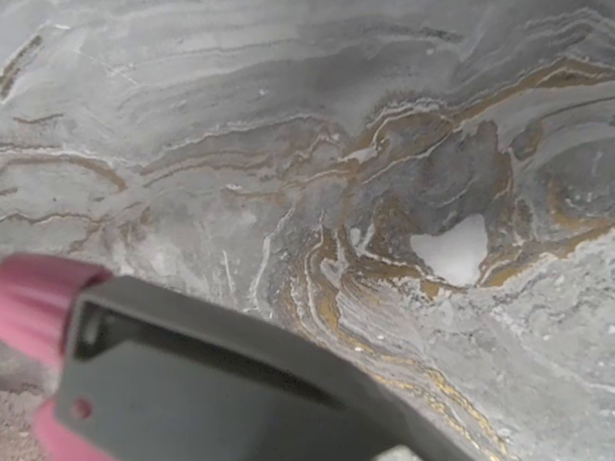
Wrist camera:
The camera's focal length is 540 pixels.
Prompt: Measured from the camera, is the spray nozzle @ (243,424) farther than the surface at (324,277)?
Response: no

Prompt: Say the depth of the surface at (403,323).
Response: ~157 millimeters

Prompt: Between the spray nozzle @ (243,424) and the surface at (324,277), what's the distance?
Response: ~84 millimeters

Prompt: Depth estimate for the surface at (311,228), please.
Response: ~161 millimeters

